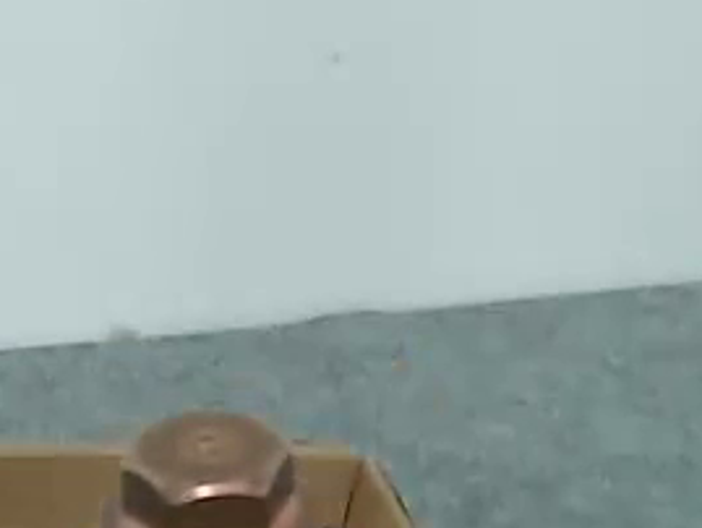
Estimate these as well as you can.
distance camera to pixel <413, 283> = 641 mm.
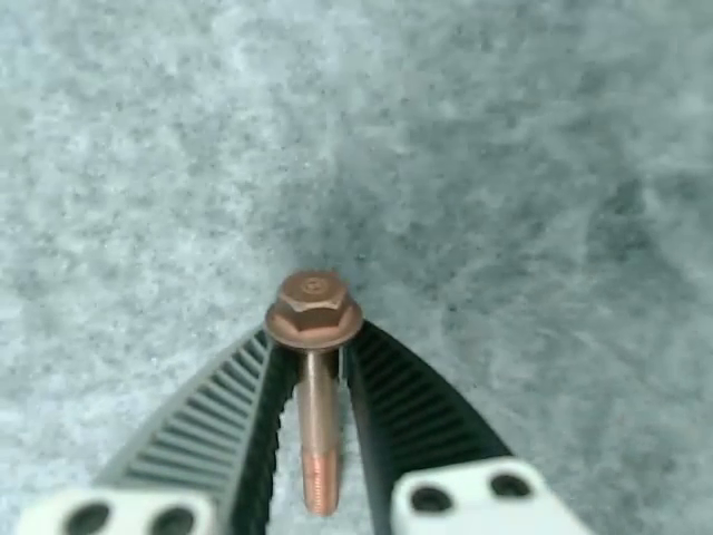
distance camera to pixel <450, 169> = 120 mm.
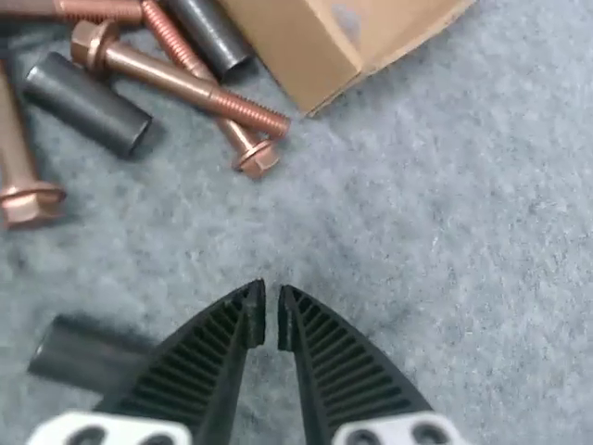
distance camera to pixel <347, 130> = 196 mm.
